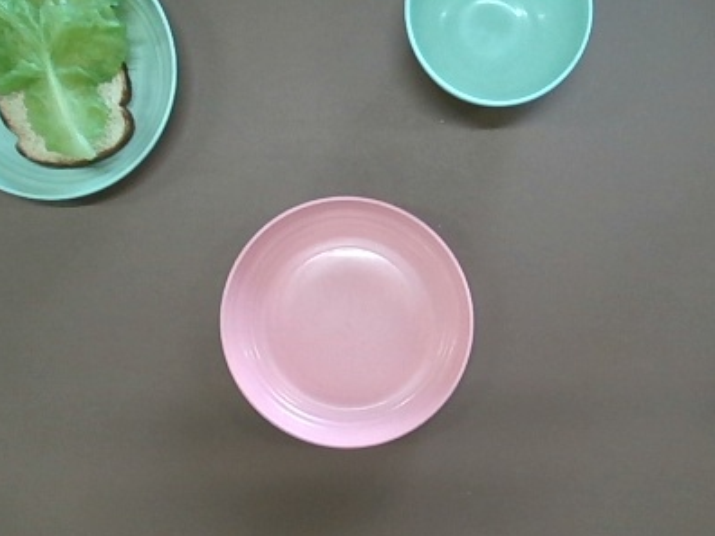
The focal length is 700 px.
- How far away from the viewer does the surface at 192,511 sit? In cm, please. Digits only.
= 57.9
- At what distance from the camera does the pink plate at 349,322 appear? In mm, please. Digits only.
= 572
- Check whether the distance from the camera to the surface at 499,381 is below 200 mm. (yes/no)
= No
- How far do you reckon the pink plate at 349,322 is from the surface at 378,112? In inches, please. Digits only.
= 6.7
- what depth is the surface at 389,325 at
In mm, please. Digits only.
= 570
